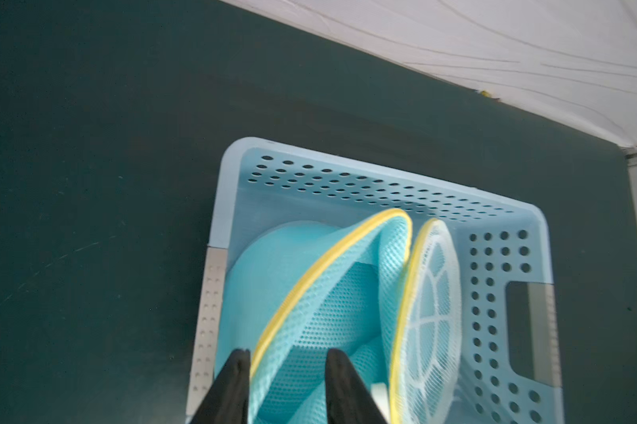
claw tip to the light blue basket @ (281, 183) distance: 14.7 cm
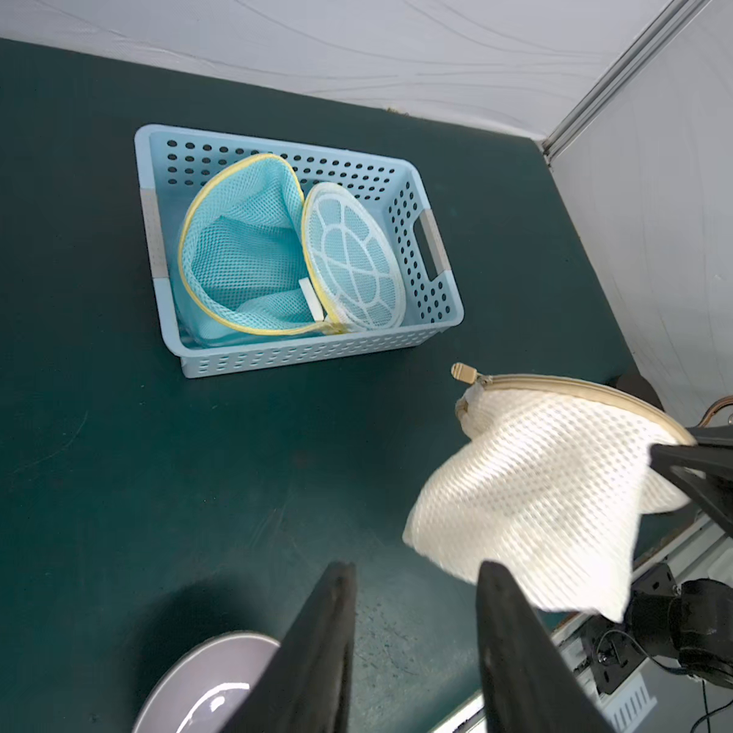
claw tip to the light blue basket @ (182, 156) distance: 43.8 cm
